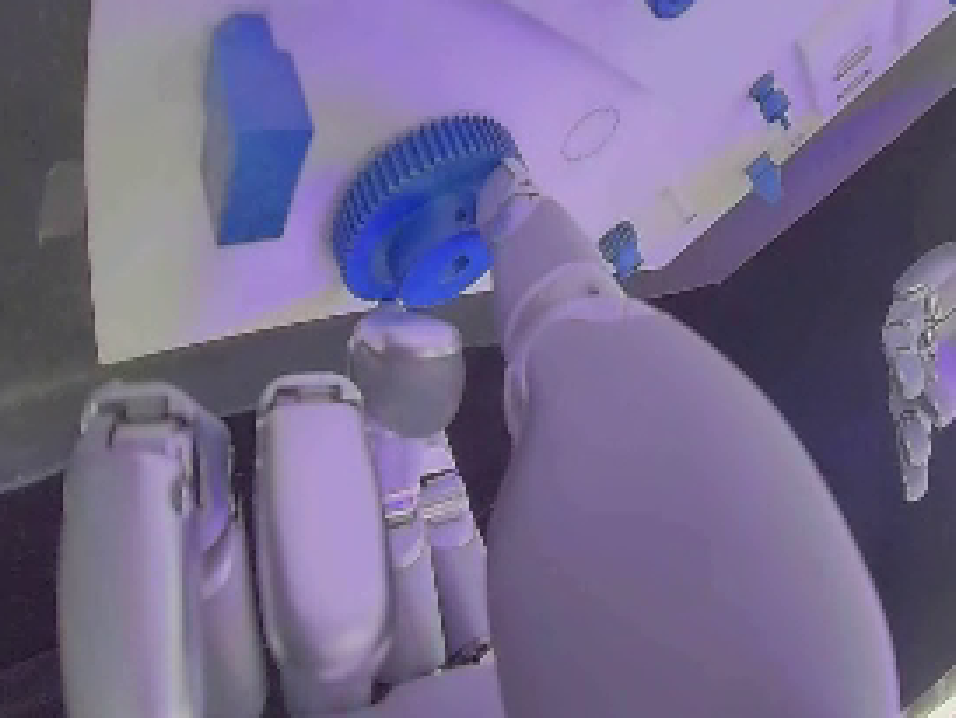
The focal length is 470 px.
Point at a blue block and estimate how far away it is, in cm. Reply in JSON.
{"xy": [260, 127], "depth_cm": 5.5}
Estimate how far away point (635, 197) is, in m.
0.24
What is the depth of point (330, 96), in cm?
8.9
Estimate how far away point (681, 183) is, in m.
0.26
